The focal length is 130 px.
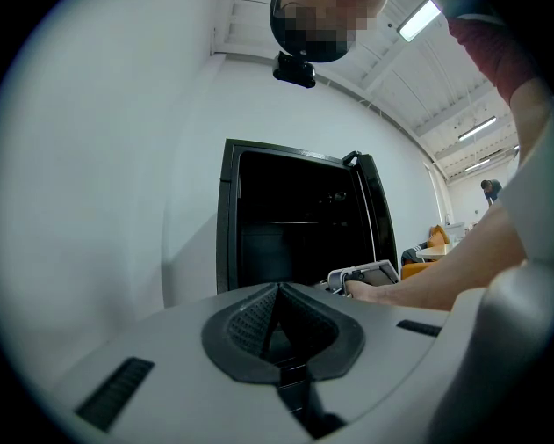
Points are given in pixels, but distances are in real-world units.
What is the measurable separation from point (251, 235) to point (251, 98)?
0.985 meters

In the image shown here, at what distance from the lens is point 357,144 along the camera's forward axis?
94.8 centimetres

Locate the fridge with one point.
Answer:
(296, 223)

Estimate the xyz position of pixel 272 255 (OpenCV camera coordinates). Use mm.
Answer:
(-20, 152, 590)

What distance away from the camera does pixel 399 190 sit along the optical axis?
1.068 m

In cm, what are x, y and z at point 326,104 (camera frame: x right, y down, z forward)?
(46.2, -111.2, 95.5)

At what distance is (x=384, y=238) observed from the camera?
0.934 ft

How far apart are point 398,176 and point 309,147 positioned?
1.157m

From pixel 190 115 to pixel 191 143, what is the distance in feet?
0.802

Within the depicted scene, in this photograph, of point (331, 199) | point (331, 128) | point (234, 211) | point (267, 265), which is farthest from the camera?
point (331, 128)

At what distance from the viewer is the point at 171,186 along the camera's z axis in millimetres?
523

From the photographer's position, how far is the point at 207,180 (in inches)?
22.67

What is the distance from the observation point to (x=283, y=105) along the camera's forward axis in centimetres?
80.8

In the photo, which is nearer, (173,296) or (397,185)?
(173,296)

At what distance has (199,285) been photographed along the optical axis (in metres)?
0.477

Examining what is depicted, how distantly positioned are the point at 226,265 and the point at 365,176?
1.397 ft

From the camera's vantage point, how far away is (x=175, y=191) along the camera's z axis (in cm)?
52.5

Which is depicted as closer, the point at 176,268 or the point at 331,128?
the point at 176,268
